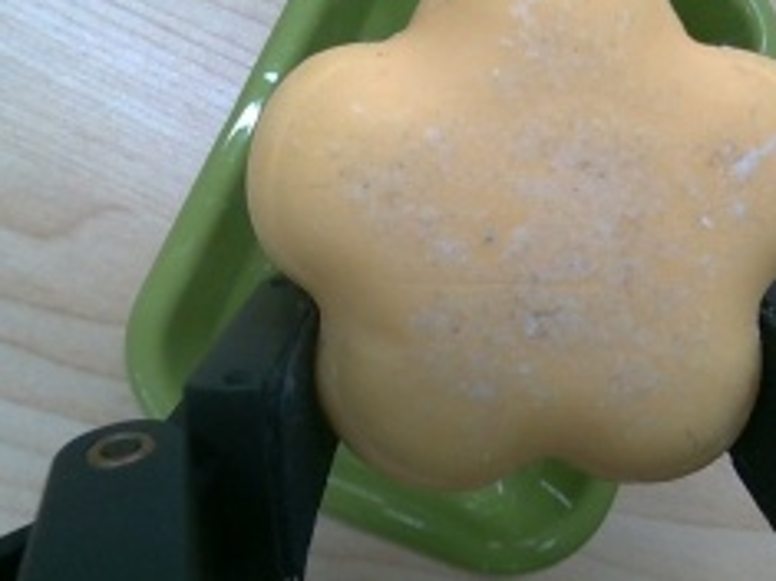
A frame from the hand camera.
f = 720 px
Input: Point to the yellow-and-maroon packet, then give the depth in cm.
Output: Yellow-and-maroon packet not visible.
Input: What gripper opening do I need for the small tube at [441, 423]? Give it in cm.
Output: Not found.
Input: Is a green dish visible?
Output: Yes.
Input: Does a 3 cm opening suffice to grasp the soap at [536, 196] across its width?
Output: No.
